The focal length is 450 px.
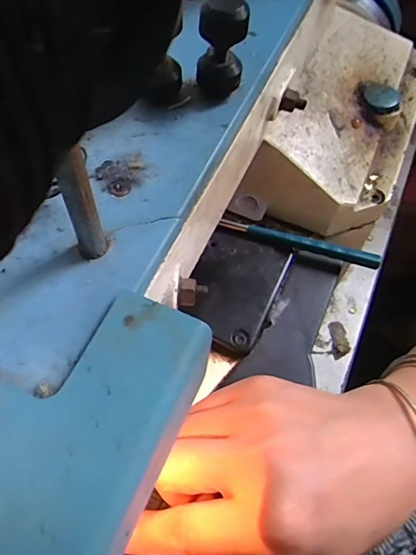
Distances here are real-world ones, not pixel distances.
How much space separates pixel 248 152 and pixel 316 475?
0.15m

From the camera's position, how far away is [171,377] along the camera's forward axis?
0.12 m

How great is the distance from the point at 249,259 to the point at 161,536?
0.509 ft

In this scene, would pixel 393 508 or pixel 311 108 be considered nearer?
pixel 393 508

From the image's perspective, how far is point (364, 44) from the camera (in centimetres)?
32.8

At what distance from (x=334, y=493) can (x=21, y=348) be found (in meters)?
0.13

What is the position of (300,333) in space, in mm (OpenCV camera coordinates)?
(53, 32, 262)

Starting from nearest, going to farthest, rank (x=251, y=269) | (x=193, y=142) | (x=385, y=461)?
(x=193, y=142) → (x=385, y=461) → (x=251, y=269)

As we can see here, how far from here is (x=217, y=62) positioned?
0.17 m

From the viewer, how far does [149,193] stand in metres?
0.16

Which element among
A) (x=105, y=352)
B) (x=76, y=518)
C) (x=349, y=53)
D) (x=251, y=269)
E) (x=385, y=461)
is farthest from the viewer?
(x=349, y=53)

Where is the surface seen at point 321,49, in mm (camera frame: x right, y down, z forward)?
(75, -151, 302)

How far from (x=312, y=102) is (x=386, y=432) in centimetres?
19.7

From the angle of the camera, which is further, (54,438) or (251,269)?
(251,269)

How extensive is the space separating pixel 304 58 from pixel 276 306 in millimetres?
158

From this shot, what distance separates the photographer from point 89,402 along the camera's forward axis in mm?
119

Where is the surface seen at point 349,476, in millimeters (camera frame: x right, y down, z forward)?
(56, 79, 183)

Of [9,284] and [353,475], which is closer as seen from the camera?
[9,284]

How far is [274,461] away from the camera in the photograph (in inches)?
6.88

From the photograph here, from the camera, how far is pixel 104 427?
0.12 metres

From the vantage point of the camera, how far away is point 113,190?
0.16m

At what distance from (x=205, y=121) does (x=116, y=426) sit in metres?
0.12

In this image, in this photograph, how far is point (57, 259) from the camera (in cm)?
14.4
